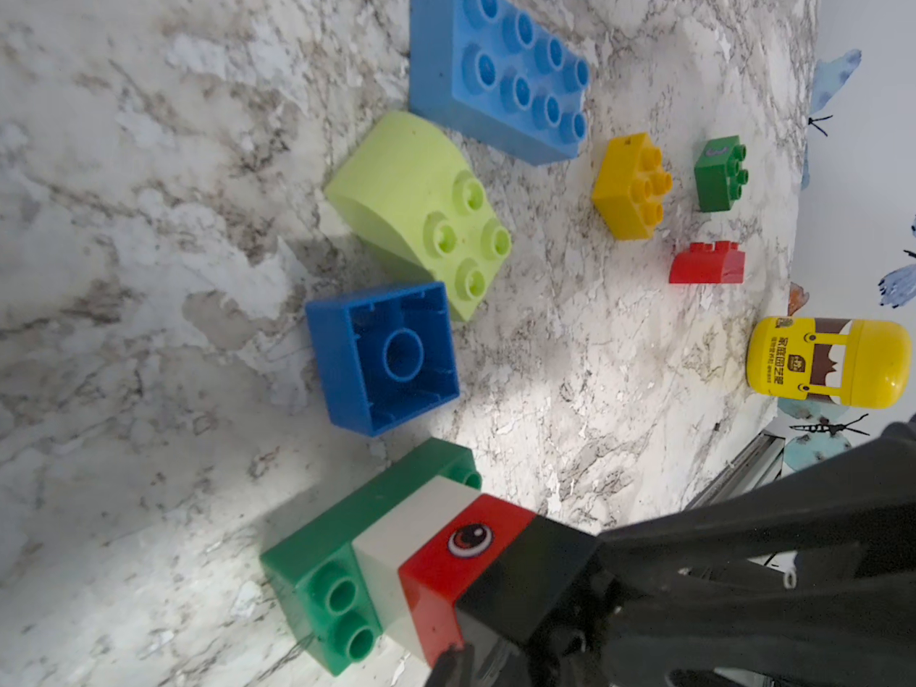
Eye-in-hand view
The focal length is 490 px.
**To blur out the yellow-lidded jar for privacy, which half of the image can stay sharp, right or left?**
left

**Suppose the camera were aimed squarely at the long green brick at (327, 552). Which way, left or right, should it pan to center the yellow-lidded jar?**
right

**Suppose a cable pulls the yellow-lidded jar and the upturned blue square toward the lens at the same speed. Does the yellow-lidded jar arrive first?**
no

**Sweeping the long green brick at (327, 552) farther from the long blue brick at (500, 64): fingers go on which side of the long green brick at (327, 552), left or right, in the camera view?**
right

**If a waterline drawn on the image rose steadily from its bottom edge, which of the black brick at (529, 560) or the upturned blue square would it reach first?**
the black brick

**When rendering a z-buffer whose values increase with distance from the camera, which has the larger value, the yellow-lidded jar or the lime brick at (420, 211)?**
the yellow-lidded jar

